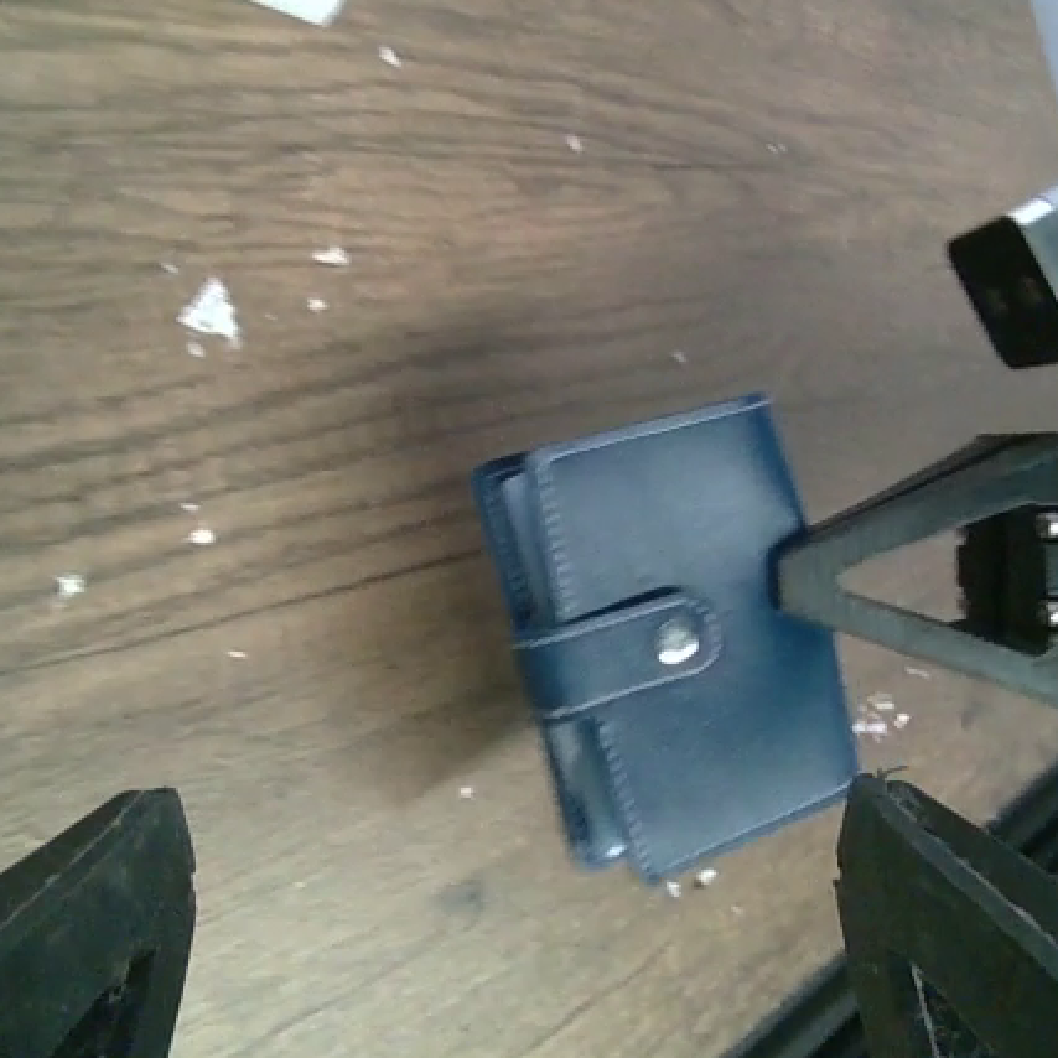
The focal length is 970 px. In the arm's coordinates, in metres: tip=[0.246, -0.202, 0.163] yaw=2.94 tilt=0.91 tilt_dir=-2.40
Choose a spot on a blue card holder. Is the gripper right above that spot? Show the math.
Blue card holder: pixel (690, 704)
Spot straight below the gripper: (104, 791)
Gap right in the picture ~ 0.112 m
Gap up in the picture ~ 0.018 m
Picture right, in the arm's axes = (cos(yaw), sin(yaw)) = (cos(2.94), sin(2.94)) = (-0.980, 0.200)
Picture up, in the arm's axes = (-sin(yaw), cos(yaw)) = (-0.200, -0.980)
Move = gap right * picture right + gap up * picture up = 0.112 * (-0.980, 0.200) + 0.018 * (-0.200, -0.980) = (-0.113, 0.005) m
Goal = tip + move = (0.246, -0.202) + (-0.113, 0.005) = (0.133, -0.197) m
Length of the move = sqrt((-0.113)**2 + 0.005**2) = 0.113 m
Lined up (within 0.02 m)? 0.113 >= 0.02, so no
